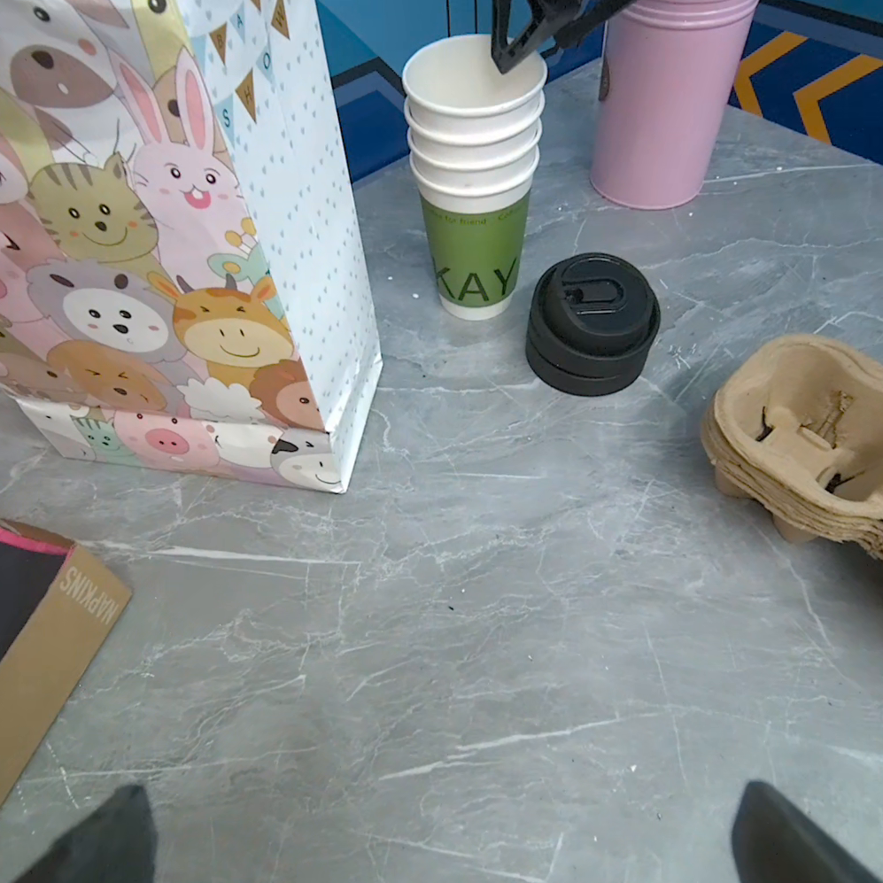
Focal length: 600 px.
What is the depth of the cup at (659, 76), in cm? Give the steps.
Actual span ≈ 10.4 cm
Endpoints: (603, 60), (727, 97)
Span in pixels = √((727 − 603)² + (97 − 60)²) = 129 px
Distance from the camera = focal length × actual span / span in pixels = 600 × 10.4 / 129 = 48.4 cm
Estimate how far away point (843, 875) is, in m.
0.07
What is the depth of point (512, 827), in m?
0.28
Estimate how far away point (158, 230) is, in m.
0.25
